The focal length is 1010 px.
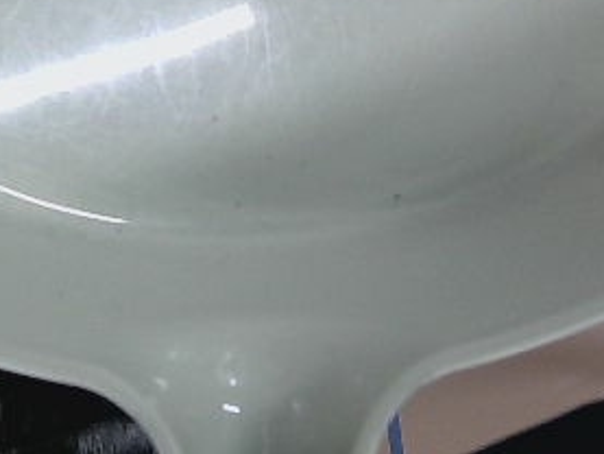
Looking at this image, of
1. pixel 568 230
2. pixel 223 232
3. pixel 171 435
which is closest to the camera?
pixel 171 435

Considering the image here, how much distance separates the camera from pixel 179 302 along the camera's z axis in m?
0.168

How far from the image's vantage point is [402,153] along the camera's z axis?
8.07 inches

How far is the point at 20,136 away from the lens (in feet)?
0.653

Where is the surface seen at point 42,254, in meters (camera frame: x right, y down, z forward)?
(-0.047, 0.005, 0.179)

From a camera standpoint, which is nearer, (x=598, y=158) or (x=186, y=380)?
(x=186, y=380)

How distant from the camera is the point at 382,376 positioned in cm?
14.8

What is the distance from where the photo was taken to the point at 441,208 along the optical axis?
20.0 centimetres

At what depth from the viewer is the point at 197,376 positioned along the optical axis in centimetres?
14.9

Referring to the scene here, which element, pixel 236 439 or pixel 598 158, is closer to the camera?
pixel 236 439

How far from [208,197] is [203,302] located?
0.133 feet

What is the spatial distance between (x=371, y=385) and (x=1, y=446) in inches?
13.83

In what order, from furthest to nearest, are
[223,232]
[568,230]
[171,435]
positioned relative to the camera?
1. [223,232]
2. [568,230]
3. [171,435]

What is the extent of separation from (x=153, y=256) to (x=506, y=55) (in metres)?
0.080

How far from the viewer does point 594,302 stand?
0.506 ft

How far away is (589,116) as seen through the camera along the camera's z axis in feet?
0.656

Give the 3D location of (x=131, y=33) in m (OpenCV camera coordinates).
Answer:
(-0.034, -0.039, 0.204)

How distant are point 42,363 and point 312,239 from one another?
0.067m

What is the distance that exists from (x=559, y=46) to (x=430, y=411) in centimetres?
54.3

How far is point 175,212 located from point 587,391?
0.638m

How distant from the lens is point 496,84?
0.675ft

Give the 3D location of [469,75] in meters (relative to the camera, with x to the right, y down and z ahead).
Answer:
(0.033, -0.030, 0.206)

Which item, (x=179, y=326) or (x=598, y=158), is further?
(x=598, y=158)
